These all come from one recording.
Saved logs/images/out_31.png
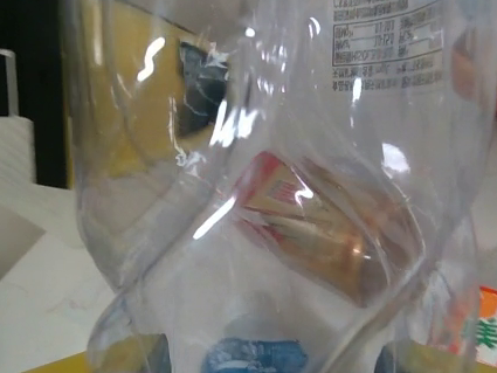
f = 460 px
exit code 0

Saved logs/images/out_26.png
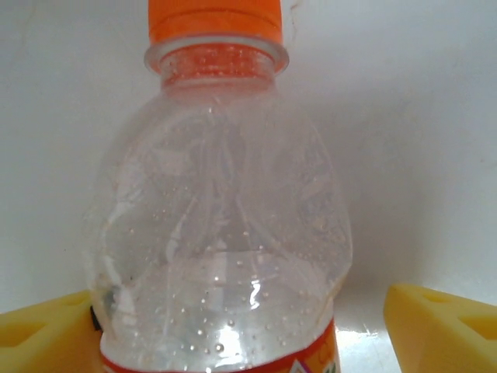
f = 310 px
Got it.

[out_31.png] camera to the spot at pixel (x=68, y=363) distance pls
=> 78 millimeters
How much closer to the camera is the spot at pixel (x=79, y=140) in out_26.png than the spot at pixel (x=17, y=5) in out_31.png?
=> 38 millimeters
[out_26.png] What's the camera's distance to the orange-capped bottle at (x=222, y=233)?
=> 69 millimeters
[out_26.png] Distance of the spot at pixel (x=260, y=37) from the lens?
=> 78 millimeters
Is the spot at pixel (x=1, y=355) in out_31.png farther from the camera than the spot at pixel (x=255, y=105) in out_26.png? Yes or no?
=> yes
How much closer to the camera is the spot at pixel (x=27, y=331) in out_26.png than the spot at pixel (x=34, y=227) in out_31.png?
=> 591 millimeters
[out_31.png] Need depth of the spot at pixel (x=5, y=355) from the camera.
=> 481 millimeters
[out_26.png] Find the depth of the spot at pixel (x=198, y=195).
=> 73 millimeters
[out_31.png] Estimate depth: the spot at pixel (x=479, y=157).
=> 306 millimeters
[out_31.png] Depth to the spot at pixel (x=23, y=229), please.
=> 658 millimeters
